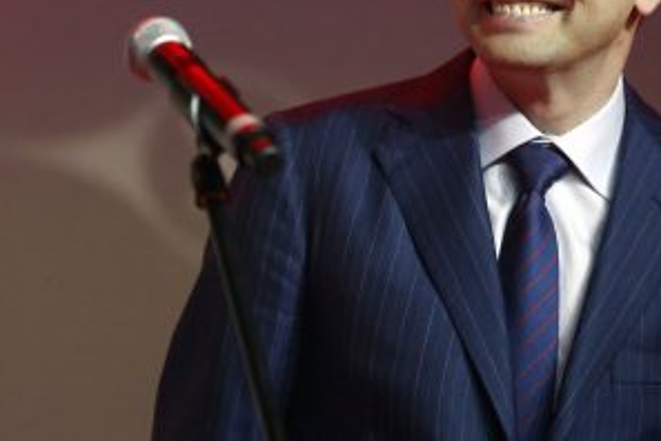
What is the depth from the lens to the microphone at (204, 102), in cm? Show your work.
Edge pixels: (138, 23), (274, 167)
True size parallel to the image plane ≈ 15.0 cm
Apparent size = √((274 − 138)² + (167 − 23)²) = 198 px
Focal length ≈ 7980 px
Depth = focal length × true size / apparent size = 7980 × 15.0 / 198 = 604.5 cm
